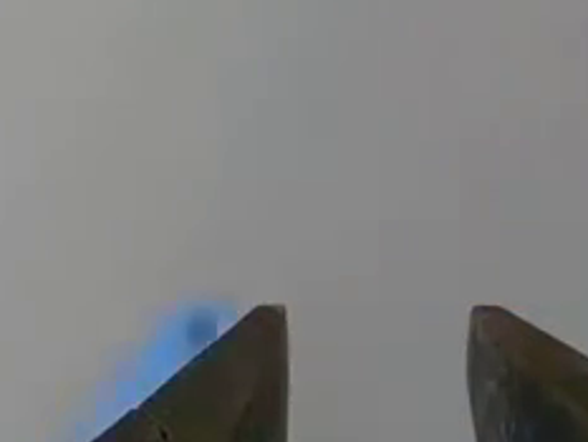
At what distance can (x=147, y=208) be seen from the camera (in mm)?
287

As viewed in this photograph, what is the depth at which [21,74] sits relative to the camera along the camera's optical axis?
1.031 feet

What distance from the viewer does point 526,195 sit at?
0.861 ft

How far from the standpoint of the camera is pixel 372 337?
26.0 cm

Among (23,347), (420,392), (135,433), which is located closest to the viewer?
(135,433)

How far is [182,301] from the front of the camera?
275mm

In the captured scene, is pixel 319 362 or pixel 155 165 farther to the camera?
pixel 155 165

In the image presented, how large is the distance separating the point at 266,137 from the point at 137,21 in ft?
0.240

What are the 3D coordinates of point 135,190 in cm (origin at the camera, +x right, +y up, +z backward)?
(-5.6, 1.1, -29.0)

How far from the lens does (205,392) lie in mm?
79

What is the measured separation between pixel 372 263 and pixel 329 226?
0.019 m

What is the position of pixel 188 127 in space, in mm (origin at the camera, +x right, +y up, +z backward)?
(-38, 34, -293)

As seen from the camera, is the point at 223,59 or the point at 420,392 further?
the point at 223,59

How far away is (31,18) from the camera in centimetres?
32.2

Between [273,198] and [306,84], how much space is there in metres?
0.043

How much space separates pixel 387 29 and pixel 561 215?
90 mm

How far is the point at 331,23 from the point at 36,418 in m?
0.170

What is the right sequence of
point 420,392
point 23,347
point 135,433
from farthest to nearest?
point 23,347
point 420,392
point 135,433

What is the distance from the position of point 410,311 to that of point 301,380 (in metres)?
0.040

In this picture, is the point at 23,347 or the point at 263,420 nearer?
the point at 263,420

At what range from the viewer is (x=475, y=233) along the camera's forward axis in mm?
262

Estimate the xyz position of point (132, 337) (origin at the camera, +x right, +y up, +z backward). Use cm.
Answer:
(-5.4, -3.9, -27.5)

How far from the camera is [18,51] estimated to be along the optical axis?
1.043 feet
